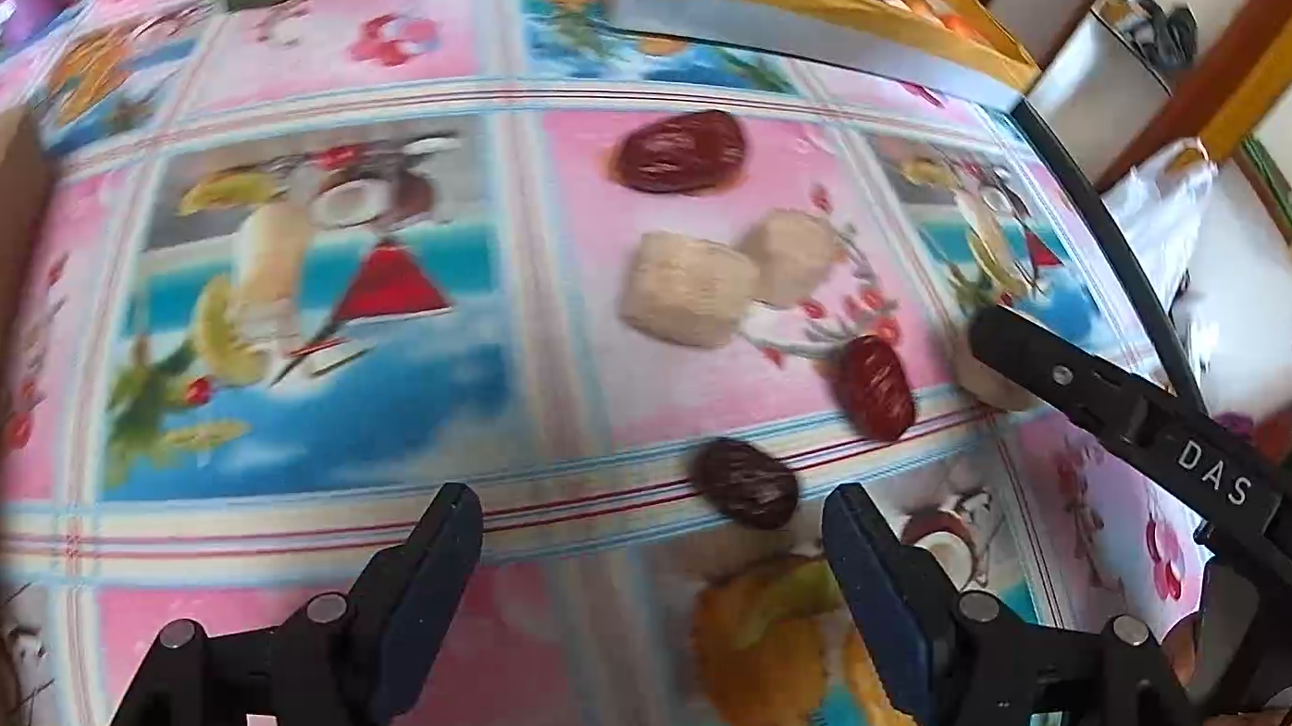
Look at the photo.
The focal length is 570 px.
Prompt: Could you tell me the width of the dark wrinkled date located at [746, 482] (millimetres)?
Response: 19 mm

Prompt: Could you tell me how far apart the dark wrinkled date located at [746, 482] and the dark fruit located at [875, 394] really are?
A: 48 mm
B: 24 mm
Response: A

